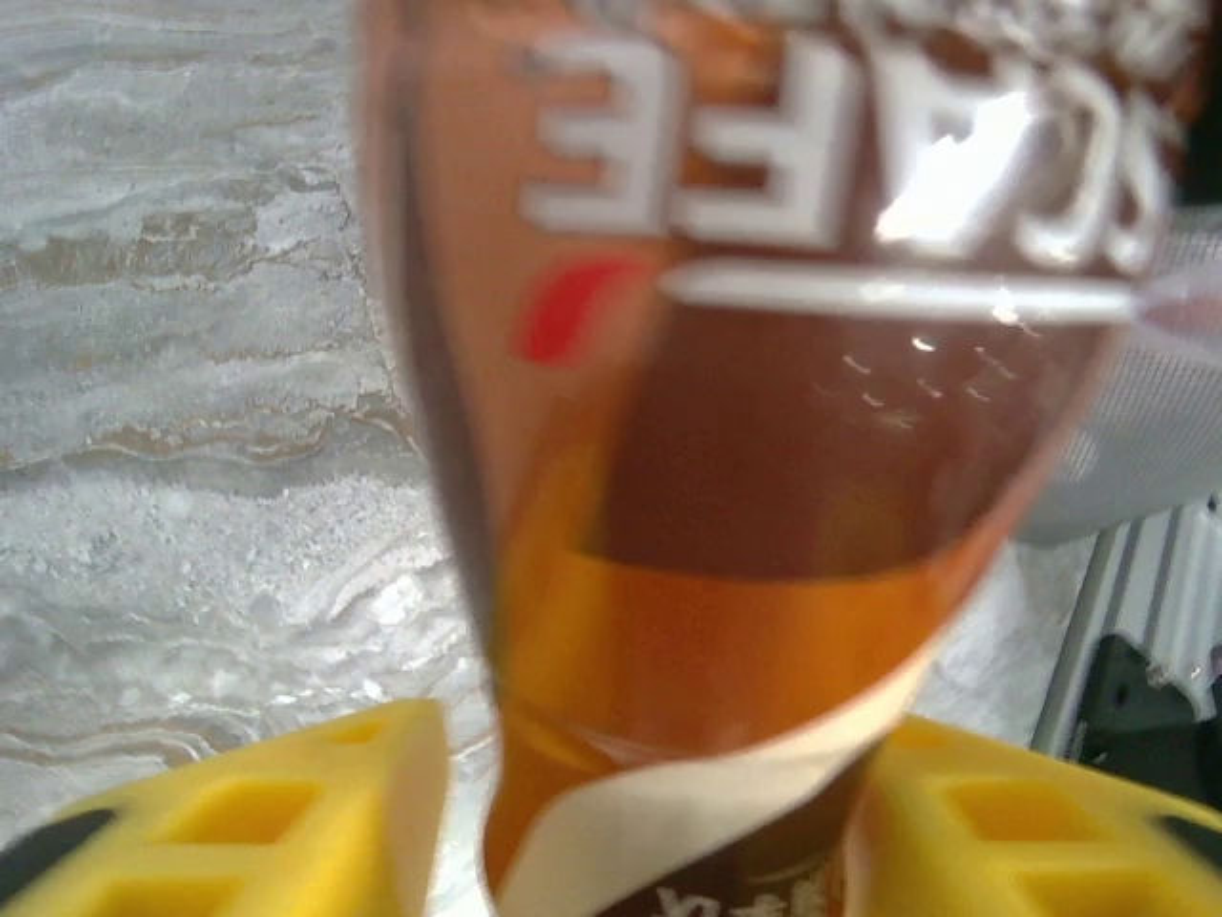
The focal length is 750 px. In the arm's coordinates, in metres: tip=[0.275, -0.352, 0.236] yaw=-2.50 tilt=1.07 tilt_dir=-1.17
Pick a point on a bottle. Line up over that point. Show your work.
Bottle: at (766, 476)
Going straight down, the gripper lands at: (630, 741)
Gap right in the image ≈ -0.012 m (measured in the arm's xy plane; from this camera angle, the point appears right of the landing spot)
Gap up in the image ≈ 0.006 m
Image right, in the arm's axes = (cos(yaw), sin(yaw)) = (cos(-2.50), sin(-2.50)) = (-0.801, -0.598)
Image up, in the arm's axes = (-sin(yaw), cos(yaw)) = (0.598, -0.801)
Move = gap right × image right + gap up × image up = -0.012 × (-0.801, -0.598) + 0.006 × (0.598, -0.801) = (0.013, 0.002) m
Target = tip + move = (0.275, -0.352) + (0.013, 0.002) = (0.288, -0.350) m
Distance to move = √(0.013² + 0.002²) = 0.013 m
Already lined up (within 0.02 m)? 0.013 < 0.02, so yes
